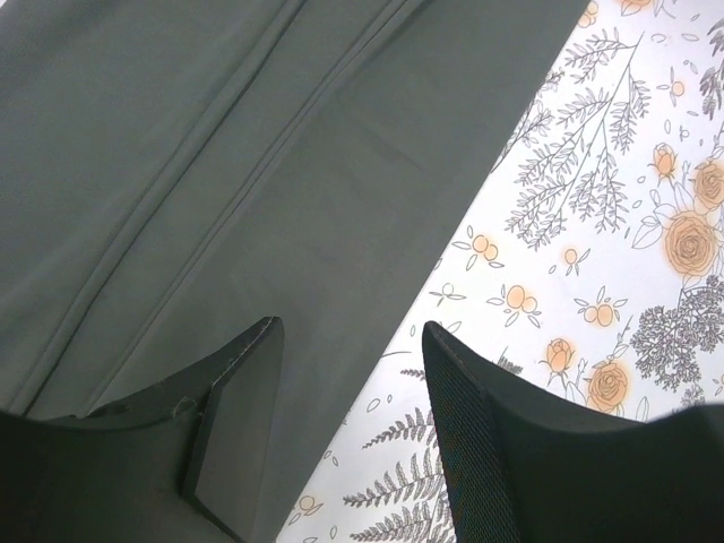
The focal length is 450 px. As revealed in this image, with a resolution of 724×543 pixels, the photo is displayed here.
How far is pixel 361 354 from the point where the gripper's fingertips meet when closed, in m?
0.082

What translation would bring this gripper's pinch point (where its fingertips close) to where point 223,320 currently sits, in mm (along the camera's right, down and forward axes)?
(-61, 4, 63)

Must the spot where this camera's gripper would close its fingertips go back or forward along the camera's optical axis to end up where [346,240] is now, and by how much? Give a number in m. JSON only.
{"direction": "forward", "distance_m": 0.077}

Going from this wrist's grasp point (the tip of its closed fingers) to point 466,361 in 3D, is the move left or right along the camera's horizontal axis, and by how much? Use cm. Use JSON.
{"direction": "right", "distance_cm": 2.8}

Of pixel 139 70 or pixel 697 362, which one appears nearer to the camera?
pixel 139 70

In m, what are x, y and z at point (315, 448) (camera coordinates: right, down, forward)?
(-0.019, 0.087, 0.223)

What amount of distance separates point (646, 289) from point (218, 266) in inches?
9.85

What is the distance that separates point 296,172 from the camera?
221mm

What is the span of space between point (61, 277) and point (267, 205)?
98 mm

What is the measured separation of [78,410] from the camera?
19.9 centimetres

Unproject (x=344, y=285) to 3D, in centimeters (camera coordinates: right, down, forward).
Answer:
(-0.4, 0.5, 22.6)

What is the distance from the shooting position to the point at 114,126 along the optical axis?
202 mm

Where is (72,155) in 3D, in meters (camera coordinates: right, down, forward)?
(-0.127, -0.054, 0.198)

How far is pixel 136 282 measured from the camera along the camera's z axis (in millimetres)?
205

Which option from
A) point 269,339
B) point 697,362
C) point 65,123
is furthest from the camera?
point 697,362

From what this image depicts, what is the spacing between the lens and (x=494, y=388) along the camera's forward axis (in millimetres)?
87

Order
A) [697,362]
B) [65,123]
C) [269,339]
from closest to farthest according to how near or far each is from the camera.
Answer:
[269,339] → [65,123] → [697,362]

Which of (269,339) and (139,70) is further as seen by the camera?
(139,70)

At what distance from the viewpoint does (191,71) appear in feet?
0.686

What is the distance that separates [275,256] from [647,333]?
22.8cm

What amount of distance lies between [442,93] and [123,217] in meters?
0.174

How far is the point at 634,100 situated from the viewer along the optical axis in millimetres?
267

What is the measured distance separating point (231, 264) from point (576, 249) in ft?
0.636

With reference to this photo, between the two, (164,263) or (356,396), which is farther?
(356,396)

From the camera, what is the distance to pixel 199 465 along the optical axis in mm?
74

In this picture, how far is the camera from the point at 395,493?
0.232 m

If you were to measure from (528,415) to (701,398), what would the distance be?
0.289 meters
